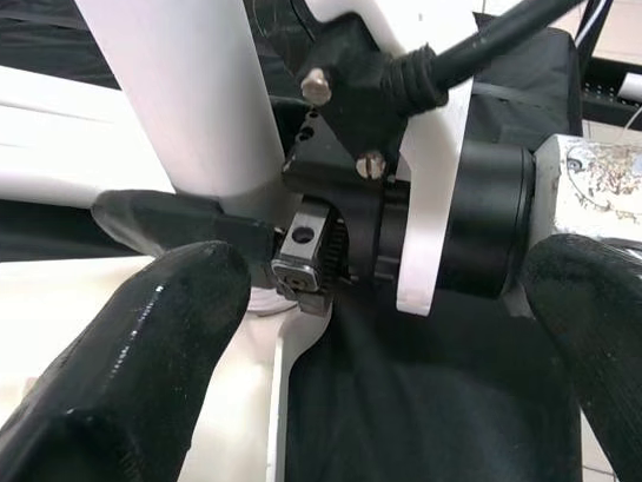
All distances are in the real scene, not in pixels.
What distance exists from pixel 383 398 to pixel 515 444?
54mm

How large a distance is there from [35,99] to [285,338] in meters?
0.24

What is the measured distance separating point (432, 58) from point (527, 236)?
0.07 m

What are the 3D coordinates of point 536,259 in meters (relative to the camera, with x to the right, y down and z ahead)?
(0.044, 0.004, 0.095)

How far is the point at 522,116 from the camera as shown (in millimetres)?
317

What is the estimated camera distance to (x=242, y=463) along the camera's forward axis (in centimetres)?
17.7

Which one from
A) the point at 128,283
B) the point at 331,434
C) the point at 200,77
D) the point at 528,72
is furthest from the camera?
the point at 528,72

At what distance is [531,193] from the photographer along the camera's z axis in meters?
0.13

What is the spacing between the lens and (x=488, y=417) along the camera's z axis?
0.19m

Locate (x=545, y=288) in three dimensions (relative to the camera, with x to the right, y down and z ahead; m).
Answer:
(0.045, 0.009, 0.093)

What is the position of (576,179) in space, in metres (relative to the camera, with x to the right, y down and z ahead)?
(0.061, -0.015, 0.111)

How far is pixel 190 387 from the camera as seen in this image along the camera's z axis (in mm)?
77

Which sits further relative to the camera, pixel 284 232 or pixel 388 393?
pixel 388 393

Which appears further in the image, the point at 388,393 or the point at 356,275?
the point at 388,393

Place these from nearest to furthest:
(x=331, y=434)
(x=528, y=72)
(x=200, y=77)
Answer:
(x=200, y=77)
(x=331, y=434)
(x=528, y=72)

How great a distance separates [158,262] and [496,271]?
90 mm

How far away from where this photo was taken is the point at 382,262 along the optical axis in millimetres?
135

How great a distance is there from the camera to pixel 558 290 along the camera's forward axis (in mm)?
88

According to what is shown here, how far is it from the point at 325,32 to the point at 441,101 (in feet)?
0.08

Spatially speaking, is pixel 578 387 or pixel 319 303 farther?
pixel 319 303

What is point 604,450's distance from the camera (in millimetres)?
75

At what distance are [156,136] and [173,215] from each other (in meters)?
0.03

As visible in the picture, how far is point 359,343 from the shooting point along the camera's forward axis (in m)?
0.22
